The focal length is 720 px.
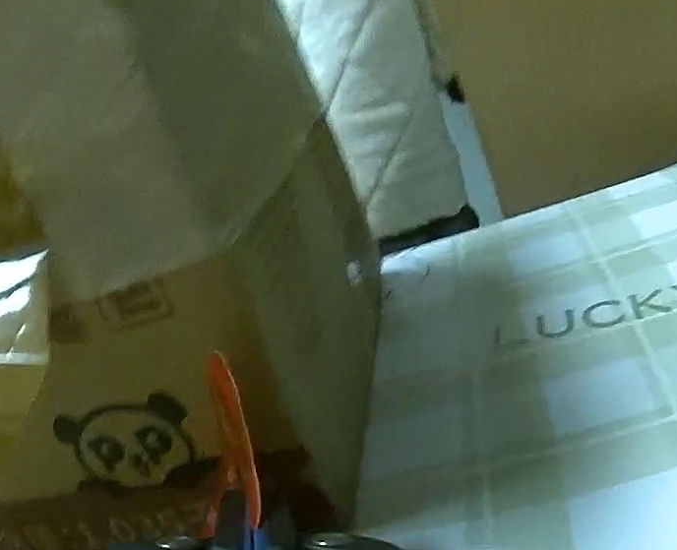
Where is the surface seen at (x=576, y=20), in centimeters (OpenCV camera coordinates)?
(17.6, -18.5, 49.4)

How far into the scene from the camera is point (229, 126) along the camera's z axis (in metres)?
0.202

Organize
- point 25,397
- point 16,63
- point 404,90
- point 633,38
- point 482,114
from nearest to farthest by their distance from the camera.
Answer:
1. point 16,63
2. point 25,397
3. point 633,38
4. point 482,114
5. point 404,90

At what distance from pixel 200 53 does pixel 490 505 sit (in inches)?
6.00

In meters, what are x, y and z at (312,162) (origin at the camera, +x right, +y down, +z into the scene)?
(-0.010, -0.044, 0.287)

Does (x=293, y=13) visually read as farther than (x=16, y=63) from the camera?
Yes

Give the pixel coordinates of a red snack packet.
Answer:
(233, 426)

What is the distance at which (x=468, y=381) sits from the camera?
269 mm

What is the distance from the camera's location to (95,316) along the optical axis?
0.619 feet

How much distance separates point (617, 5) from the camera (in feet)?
1.546

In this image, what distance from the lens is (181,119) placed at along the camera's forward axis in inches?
6.85

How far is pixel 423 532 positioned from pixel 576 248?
0.178 m

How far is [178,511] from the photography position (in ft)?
0.711

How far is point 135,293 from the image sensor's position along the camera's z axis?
18.5 cm

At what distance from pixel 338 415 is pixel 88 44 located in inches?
5.48

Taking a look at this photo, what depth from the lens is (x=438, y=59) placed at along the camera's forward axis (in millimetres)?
746

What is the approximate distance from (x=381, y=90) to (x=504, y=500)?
58.7 centimetres

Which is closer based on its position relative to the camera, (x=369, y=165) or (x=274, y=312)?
(x=274, y=312)
